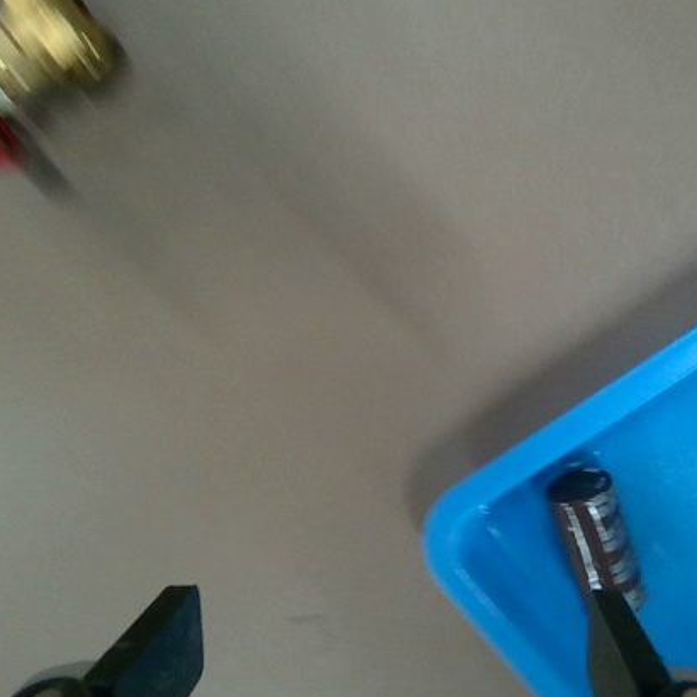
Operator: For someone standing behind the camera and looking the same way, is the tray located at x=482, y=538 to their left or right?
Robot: Right
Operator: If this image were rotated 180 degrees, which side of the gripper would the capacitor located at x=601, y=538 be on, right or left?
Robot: Left
